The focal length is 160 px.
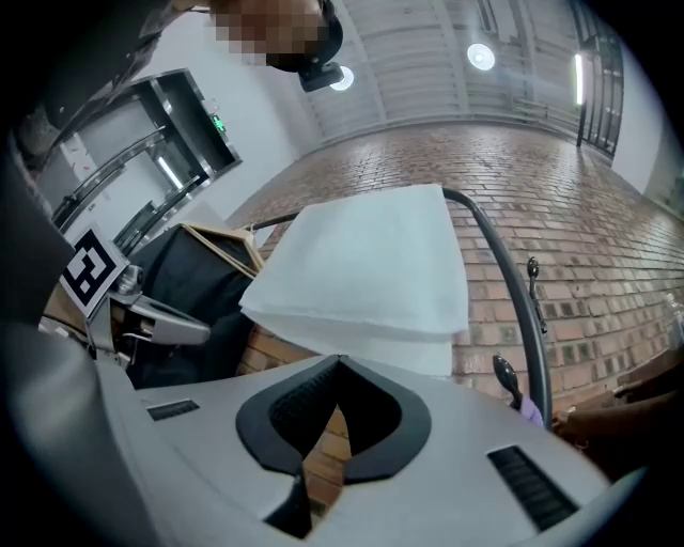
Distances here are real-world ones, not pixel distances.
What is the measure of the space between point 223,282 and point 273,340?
261 millimetres

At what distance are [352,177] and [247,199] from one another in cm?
199.1

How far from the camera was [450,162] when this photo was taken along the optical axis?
857 mm

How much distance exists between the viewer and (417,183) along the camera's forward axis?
796mm

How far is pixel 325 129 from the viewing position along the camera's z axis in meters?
3.306

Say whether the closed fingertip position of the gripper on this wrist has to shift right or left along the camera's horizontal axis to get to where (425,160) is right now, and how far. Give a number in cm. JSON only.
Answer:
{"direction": "right", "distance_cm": 62.7}

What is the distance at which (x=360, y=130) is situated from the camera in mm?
3059

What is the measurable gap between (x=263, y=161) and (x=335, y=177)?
2.208 m

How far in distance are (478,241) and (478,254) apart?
2.43 inches

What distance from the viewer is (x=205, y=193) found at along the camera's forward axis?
167.3 cm

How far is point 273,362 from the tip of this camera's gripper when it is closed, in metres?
0.440

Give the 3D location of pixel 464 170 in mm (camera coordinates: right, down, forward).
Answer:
(746, -626, 748)

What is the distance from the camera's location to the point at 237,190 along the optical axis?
6.922 ft

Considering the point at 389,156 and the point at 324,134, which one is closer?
the point at 389,156

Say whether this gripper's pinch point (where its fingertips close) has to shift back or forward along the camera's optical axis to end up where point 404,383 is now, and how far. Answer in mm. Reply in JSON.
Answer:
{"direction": "back", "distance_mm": 37}

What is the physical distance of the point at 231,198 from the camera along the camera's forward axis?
2029 millimetres

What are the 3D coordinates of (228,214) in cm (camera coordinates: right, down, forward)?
(-168.7, -86.3, 201.6)

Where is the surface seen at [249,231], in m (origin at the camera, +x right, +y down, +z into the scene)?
(-0.395, -0.176, 0.621)

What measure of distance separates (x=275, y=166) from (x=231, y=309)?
130.57 inches

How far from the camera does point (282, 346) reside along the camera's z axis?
455 millimetres

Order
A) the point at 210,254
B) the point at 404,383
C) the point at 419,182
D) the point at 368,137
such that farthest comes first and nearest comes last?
the point at 368,137, the point at 419,182, the point at 210,254, the point at 404,383

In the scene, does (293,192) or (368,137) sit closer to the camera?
(293,192)

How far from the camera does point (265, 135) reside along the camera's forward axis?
2.391 meters

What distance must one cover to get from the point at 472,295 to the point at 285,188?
1.911m

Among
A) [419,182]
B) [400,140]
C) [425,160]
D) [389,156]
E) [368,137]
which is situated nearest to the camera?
[419,182]

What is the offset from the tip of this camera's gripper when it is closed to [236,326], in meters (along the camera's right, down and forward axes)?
(-0.323, 0.116, 0.331)
